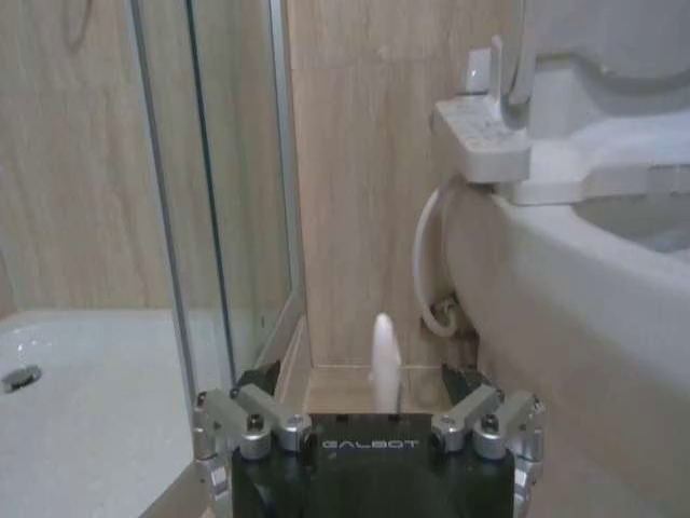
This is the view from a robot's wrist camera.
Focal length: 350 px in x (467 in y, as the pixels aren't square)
The point at (38, 207) and the point at (423, 98) differ in depth, and the closer of them is the point at (423, 98).
Comparing the point at (244, 343) with the point at (390, 23), the object at greater depth is the point at (390, 23).
The picture puts the point at (116, 336) at a depth of 85.3 cm.
Given the point at (22, 150) and the point at (355, 468), the farther one from the lens is the point at (22, 150).
The actual distance between the point at (390, 23) and the point at (355, 468) is close to 81.3 cm.
